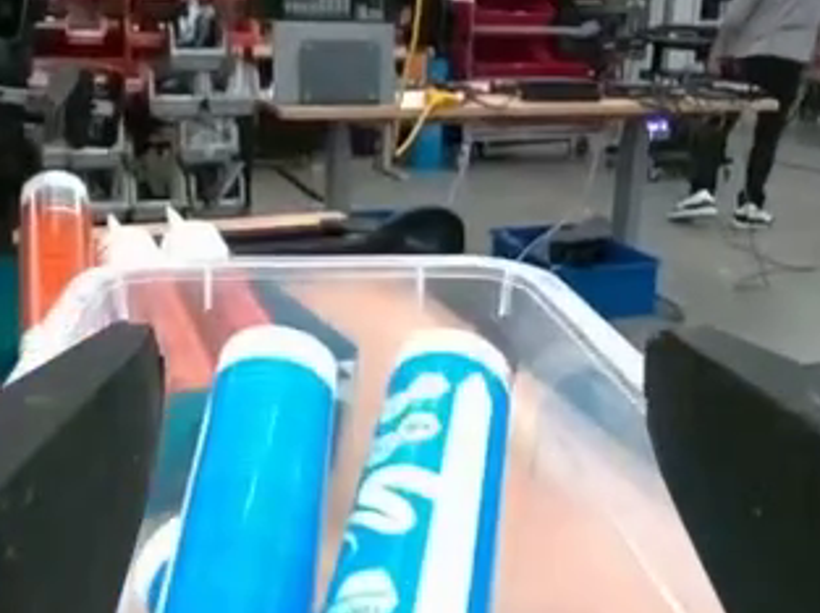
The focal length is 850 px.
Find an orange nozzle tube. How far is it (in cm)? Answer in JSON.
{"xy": [58, 231], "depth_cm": 56.0}
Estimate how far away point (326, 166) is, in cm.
264.6
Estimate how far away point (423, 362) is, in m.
0.319
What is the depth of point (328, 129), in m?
2.576
